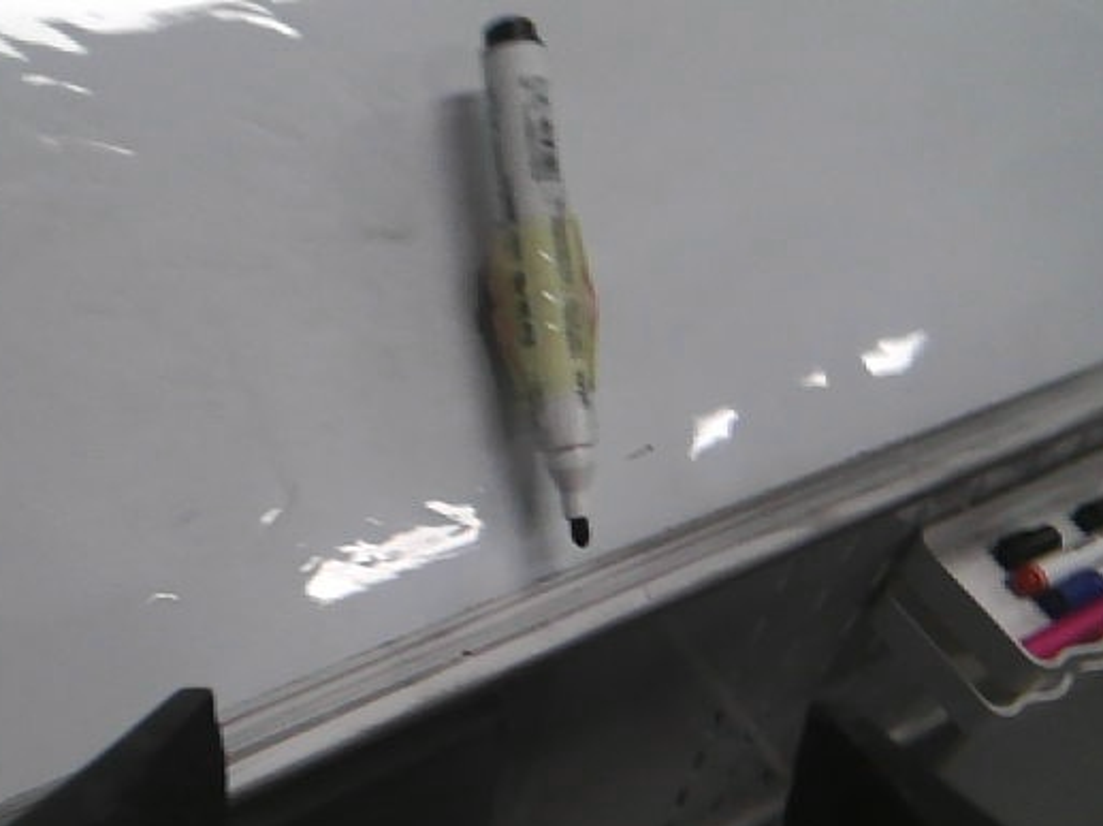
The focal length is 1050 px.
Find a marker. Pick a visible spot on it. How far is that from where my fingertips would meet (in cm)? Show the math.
Where the fingertips would meet: at (511, 769), depth ≈ 11.6 cm
Marker: at (540, 289), depth ≈ 25.7 cm
Ahead = object depth - fingertip depth = 25.7 - 11.6 = 14.1 cm
Right of the fingertips ≈ 0.7 cm
Down from the fingertips ≈ -7.7 cm
Straight-line distance = √(ahead² + right² + down²) = √(14.1² + 0.7² + (-7.7)²) = 16.1 cm
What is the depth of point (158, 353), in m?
0.245
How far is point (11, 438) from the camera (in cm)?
23.1
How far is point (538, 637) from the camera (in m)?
0.278
